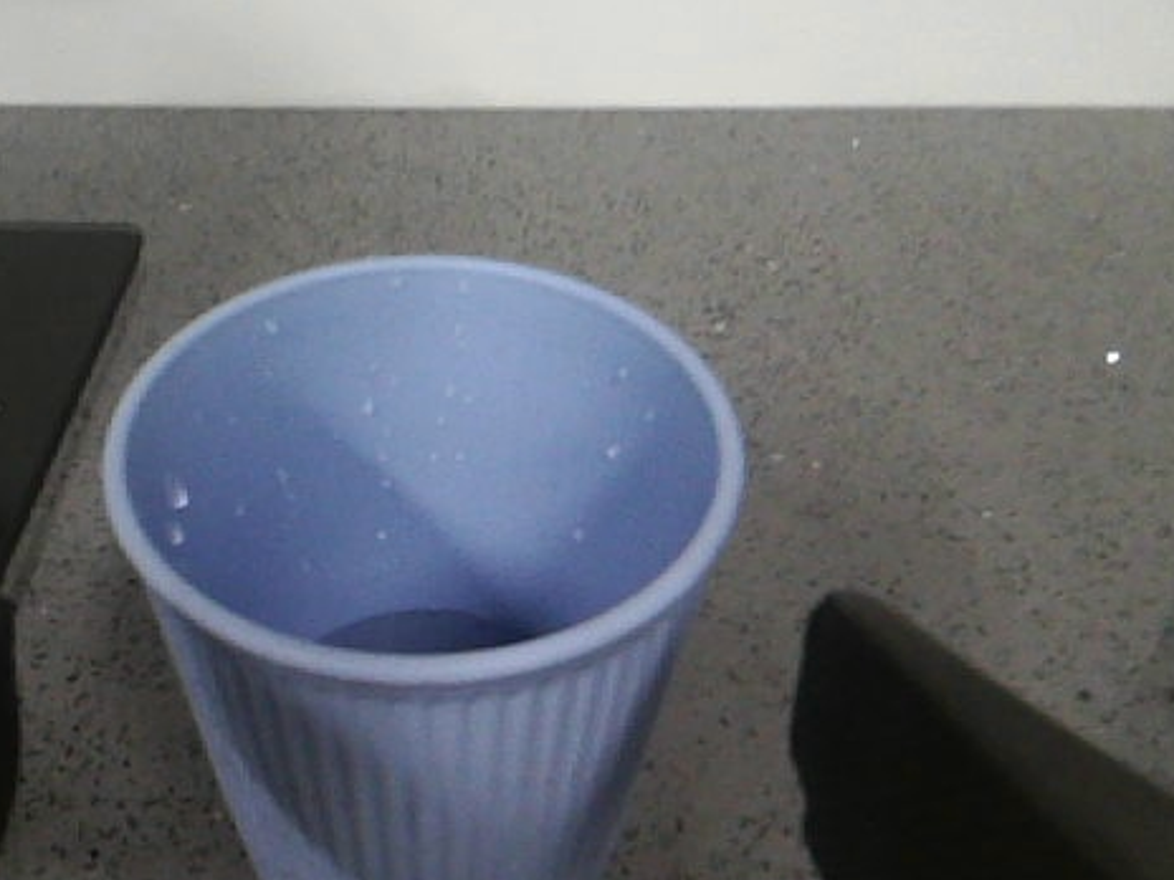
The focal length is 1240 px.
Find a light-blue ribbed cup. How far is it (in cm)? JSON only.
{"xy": [426, 532], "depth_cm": 22.8}
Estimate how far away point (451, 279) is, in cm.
20.3
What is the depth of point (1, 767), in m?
0.126
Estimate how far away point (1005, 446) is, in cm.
33.9
